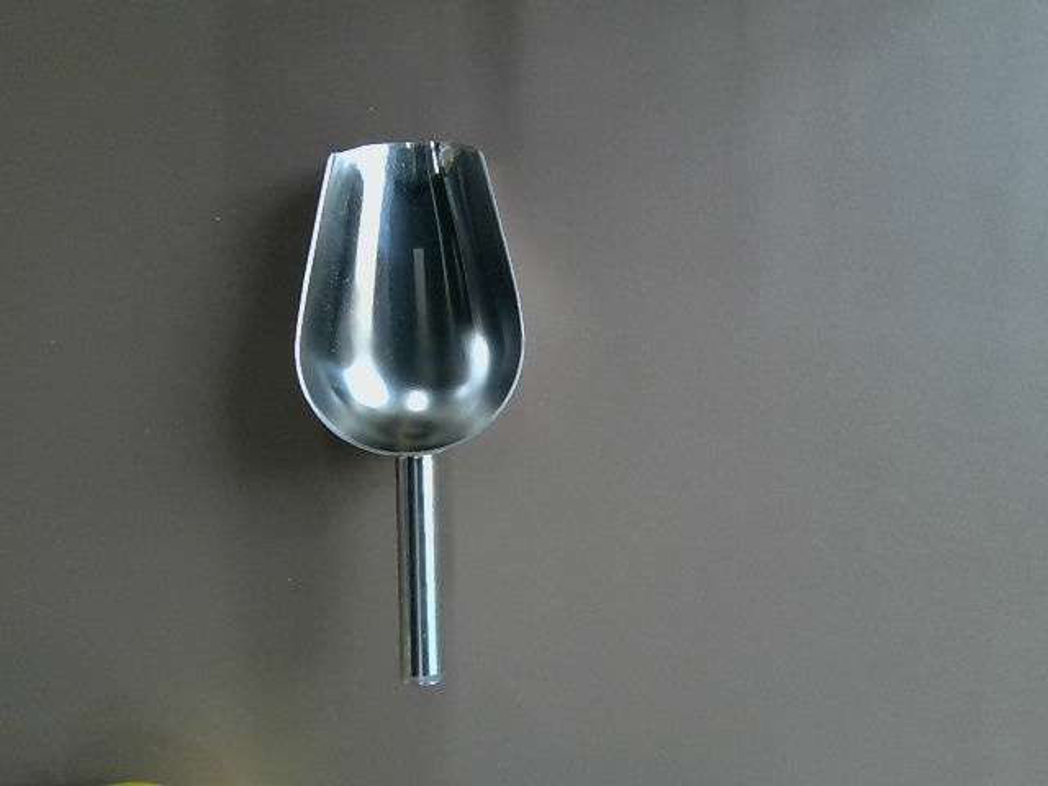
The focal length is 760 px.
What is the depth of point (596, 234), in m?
0.355
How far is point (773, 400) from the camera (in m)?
0.358
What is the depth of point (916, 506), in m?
0.360
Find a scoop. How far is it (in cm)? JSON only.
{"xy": [410, 329], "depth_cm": 33.8}
